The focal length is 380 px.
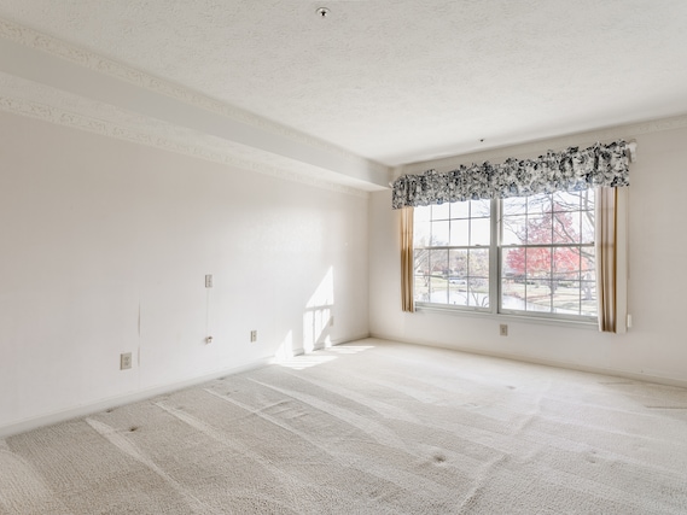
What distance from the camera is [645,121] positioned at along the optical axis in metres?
3.66

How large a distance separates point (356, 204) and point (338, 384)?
2800 millimetres

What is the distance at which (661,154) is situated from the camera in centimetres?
363

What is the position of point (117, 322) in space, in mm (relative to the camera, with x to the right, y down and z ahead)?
(-1806, 522, 3052)

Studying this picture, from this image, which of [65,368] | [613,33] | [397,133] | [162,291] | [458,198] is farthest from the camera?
[458,198]

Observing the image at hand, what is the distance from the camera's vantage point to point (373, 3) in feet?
6.54

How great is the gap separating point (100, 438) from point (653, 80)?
4586 mm

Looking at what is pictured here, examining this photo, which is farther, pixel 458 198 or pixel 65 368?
pixel 458 198

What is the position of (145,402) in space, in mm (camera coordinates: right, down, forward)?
(-1608, 1177, 3100)

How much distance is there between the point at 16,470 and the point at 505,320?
446 cm

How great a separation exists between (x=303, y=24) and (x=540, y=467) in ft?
9.33

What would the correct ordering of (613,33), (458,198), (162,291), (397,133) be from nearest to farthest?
1. (613,33)
2. (162,291)
3. (397,133)
4. (458,198)

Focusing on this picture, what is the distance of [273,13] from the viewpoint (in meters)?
2.09

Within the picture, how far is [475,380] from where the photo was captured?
3.70m

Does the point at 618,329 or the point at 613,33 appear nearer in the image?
the point at 613,33

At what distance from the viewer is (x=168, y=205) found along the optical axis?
340 cm

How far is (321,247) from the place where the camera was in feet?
16.5

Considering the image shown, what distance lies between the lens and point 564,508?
183 cm

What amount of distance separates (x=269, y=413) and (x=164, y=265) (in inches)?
61.9

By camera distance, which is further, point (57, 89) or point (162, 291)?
point (162, 291)

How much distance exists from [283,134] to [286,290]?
5.83 feet

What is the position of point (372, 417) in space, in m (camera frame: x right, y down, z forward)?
(0.21, 1.19, 2.84)

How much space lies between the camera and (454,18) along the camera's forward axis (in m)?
2.12
